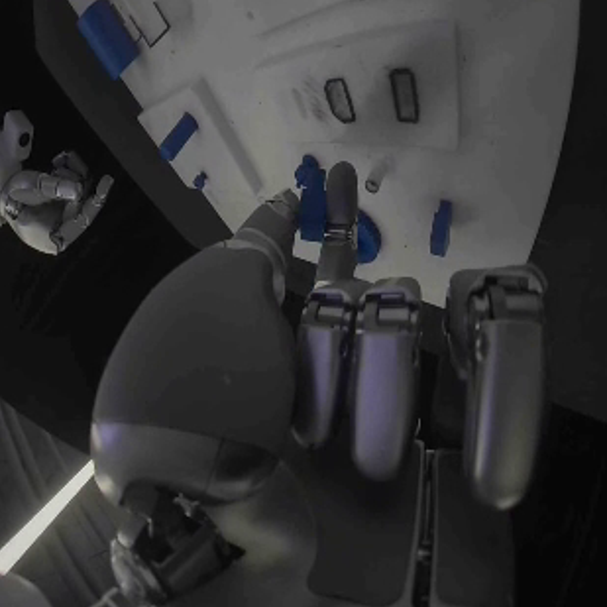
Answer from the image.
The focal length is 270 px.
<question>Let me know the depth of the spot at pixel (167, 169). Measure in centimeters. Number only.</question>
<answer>36.6</answer>
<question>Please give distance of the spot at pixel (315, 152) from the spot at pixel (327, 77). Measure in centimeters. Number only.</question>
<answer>6.1</answer>
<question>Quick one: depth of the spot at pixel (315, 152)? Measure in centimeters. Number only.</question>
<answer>17.8</answer>
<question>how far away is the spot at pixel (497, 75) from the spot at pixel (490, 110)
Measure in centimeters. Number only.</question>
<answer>1.5</answer>
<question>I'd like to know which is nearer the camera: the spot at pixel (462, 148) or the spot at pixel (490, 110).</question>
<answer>spot at pixel (490, 110)</answer>
